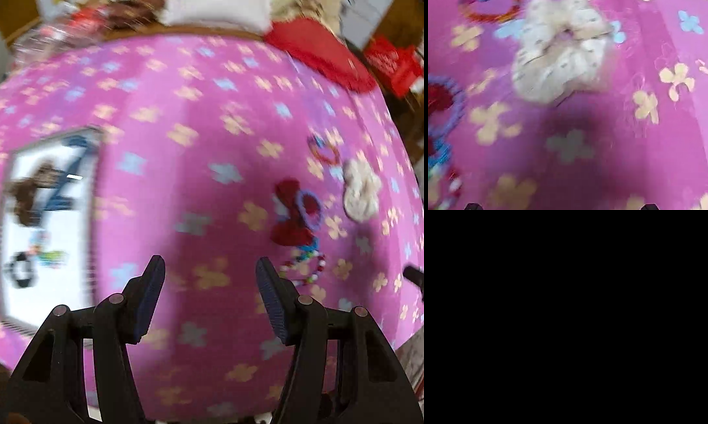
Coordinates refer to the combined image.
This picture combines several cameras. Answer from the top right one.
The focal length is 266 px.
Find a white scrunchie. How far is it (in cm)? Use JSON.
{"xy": [563, 50], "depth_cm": 24.1}
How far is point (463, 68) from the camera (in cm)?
27.3
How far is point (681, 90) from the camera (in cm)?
27.6
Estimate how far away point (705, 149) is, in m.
0.27
